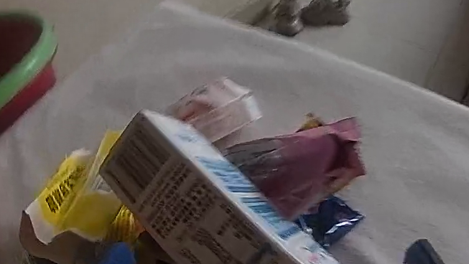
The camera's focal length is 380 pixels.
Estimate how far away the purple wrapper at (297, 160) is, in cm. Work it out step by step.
True span ~ 4.4 cm
Edge pixels: (289, 133), (312, 208)
Span in the image = sqrt((312 - 289)**2 + (208 - 133)**2) = 78 px
Depth = focal length * true span / span in the image = 380 * 4.4 / 78 = 21.4 cm
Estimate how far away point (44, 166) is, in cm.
28.7
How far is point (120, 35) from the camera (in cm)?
41.3
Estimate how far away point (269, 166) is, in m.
0.21
